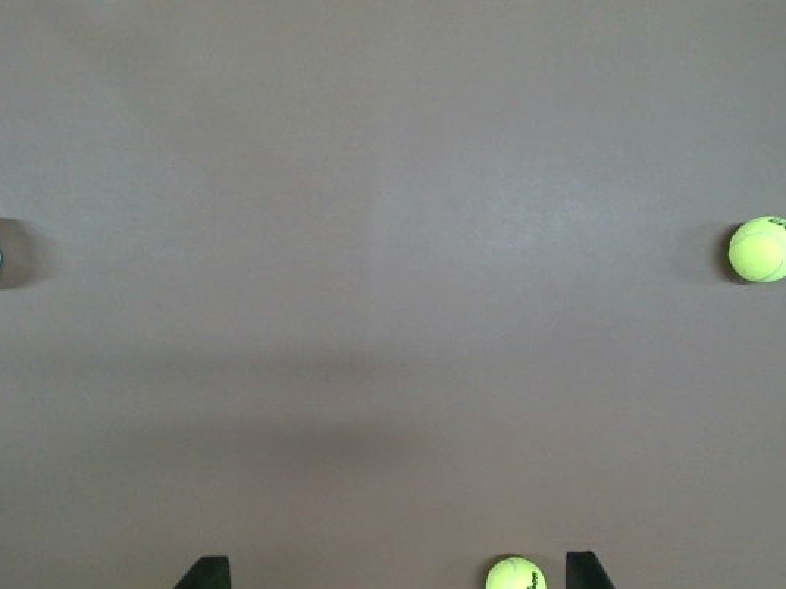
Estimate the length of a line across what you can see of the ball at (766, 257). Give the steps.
Actual span ≈ 6.5 cm
Edges: (766, 216), (766, 281)
Span in the image = 281 - 216 = 65 px
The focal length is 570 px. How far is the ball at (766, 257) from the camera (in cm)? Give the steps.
Distance from the camera = focal length * actual span / span in the image = 570 * 6.5 / 65 = 57.0 cm
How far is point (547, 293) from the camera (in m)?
0.63
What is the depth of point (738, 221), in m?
0.61
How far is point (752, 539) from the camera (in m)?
0.66
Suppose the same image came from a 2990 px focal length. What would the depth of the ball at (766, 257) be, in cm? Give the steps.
Distance from the camera = focal length * actual span / span in the image = 2990 * 6.5 / 65 = 299.0 cm
